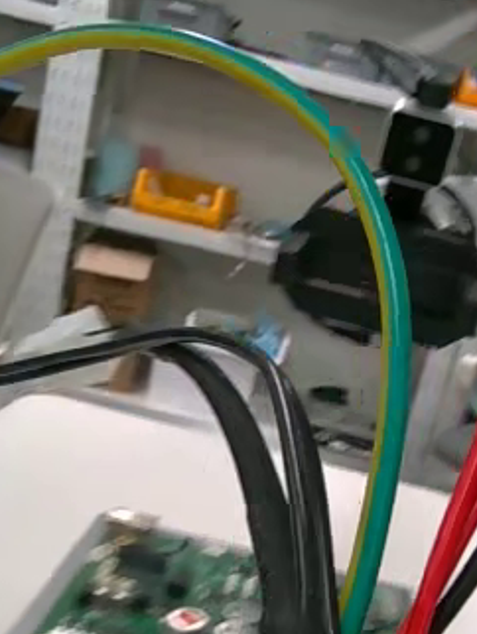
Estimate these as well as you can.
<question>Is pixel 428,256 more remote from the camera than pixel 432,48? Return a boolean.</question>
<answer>false</answer>
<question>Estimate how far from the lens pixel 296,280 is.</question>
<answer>From the look of it, pixel 296,280 is 19.0 inches from the camera.</answer>
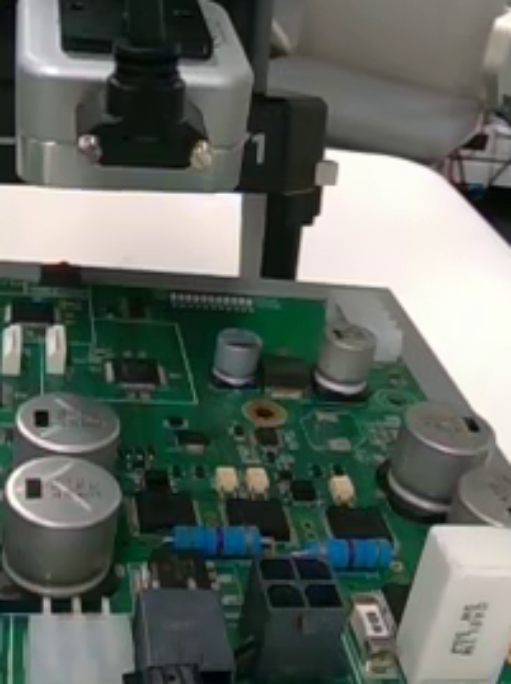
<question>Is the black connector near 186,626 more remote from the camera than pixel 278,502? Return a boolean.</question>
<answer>false</answer>
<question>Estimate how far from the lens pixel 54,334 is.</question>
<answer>From the look of it, pixel 54,334 is 8.8 inches from the camera.</answer>
